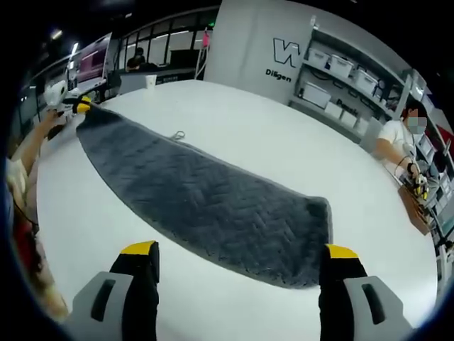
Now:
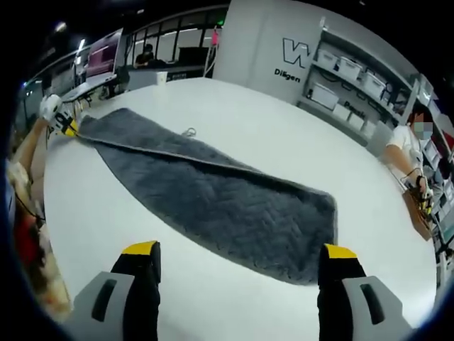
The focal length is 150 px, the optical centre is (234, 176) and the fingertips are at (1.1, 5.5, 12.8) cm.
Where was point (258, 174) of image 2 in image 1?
[248, 175]
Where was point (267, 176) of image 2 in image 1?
[257, 177]
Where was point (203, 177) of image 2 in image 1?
[192, 180]
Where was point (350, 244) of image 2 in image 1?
[346, 243]
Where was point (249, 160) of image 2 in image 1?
[238, 161]
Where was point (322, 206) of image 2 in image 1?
[314, 206]
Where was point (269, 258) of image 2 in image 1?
[261, 264]
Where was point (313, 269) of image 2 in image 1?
[308, 273]
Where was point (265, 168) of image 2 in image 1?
[255, 168]
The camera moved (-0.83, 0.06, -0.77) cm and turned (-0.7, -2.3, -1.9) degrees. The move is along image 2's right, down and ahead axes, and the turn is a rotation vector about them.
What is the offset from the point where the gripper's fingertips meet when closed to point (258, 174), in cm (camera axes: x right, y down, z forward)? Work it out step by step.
In image 1: (248, 175)
Lens distortion: small
Without the rotation = (248, 175) rotated by (0.7, 2.3, 1.9) degrees = (254, 174)
Shift in x = 254 - 258 = -4 px, too small to triangulate
Estimated depth ~ 27.7 cm
Right of the camera = (x - centre x) * depth / focal length = (258 - 234) * 27.7 / 150 = 4.4 cm
Down from the camera = (y - centre y) * depth / focal length = (174 - 176) * 27.7 / 150 = -0.4 cm
From the fingertips = (right, down, depth) - fingertips = (4.4, -0.4, 27.7) - (1.1, 5.5, 12.8) = (3.3, -5.9, 14.9) cm
Would closing now pinch that exact spot? no
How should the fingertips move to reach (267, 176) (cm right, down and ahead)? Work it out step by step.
In image 1: (257, 177)
Lens distortion: small
Without the rotation = (257, 177) rotated by (0.7, 2.3, 1.9) degrees = (263, 176)
Shift in x = 263 - 267 = -4 px, too small to triangulate
Estimated depth ~ 27.7 cm
Right of the camera = (x - centre x) * depth / focal length = (267 - 234) * 27.7 / 150 = 6.1 cm
Down from the camera = (y - centre y) * depth / focal length = (176 - 176) * 27.7 / 150 = 0.0 cm
From the fingertips = (right, down, depth) - fingertips = (6.1, 0.0, 27.7) - (1.1, 5.5, 12.8) = (5.0, -5.5, 14.9) cm
Would closing now pinch that exact spot? no
